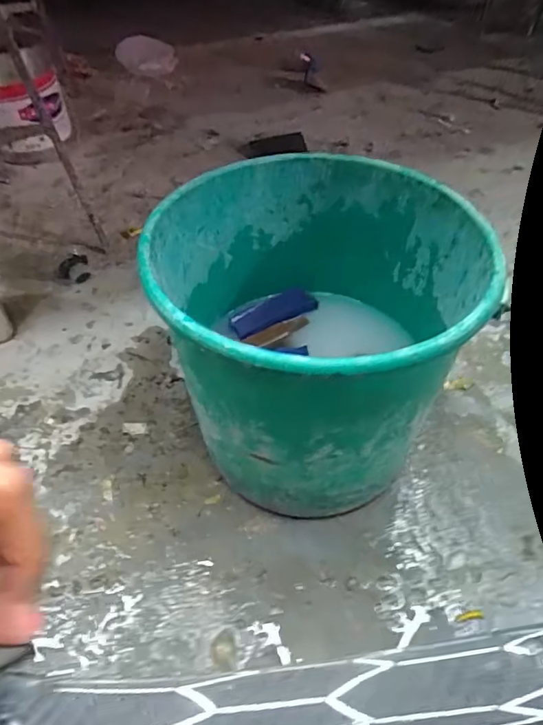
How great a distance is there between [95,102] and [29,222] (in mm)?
483

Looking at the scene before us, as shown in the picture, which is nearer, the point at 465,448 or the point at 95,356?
the point at 465,448

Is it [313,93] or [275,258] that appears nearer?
[275,258]

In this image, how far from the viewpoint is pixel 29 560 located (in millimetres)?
191

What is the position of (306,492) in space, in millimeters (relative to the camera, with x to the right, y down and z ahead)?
(31, 117, 459)

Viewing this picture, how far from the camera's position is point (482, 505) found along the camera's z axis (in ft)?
1.73

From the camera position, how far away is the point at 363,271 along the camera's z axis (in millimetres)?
549

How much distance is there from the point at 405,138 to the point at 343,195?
0.77 metres

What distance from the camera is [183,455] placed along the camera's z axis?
56.9cm

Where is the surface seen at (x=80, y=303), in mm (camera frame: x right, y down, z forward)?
(-277, -86, 739)

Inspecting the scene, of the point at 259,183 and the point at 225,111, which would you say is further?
the point at 225,111

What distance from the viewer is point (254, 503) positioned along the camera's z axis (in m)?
0.52

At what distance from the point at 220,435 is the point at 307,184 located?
0.864 ft

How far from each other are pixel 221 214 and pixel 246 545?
12.74 inches

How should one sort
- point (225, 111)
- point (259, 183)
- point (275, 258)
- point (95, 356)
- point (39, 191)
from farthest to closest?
point (225, 111) → point (39, 191) → point (95, 356) → point (275, 258) → point (259, 183)

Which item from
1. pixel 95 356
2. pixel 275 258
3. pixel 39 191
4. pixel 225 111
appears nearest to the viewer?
pixel 275 258

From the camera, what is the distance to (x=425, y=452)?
22.18 inches

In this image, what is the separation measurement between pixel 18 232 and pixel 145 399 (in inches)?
17.94

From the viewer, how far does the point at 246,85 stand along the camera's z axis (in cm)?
134.7

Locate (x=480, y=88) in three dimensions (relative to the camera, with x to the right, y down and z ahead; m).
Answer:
(0.571, -0.748, 1.391)

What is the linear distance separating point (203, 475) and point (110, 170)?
0.74 metres

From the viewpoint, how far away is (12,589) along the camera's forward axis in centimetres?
18.6

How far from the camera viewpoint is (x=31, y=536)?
0.19 m
